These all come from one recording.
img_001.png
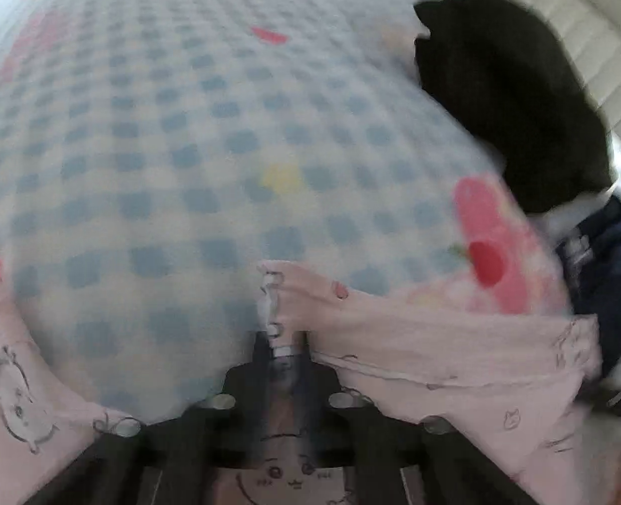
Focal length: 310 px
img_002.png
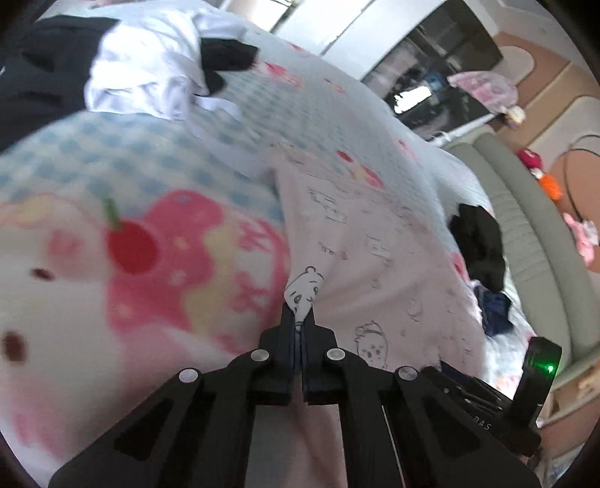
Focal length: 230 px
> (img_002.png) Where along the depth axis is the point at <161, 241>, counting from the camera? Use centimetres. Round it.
~11 centimeters.
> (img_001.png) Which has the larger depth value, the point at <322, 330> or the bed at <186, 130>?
The bed at <186, 130>.
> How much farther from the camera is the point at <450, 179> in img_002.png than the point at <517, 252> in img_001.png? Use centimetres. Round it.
60 centimeters.
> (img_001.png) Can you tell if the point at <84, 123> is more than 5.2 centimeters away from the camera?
Yes.
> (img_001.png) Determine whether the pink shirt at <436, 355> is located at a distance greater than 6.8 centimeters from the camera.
Yes.
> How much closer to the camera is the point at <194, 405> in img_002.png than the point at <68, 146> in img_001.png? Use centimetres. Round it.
7 centimeters.
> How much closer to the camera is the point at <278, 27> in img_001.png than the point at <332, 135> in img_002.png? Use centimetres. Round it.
14 centimeters.
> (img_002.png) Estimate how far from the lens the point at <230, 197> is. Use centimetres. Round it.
~15 centimeters.
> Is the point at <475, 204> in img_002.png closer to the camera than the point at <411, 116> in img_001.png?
No.
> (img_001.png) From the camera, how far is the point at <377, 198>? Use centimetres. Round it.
~16 centimeters.
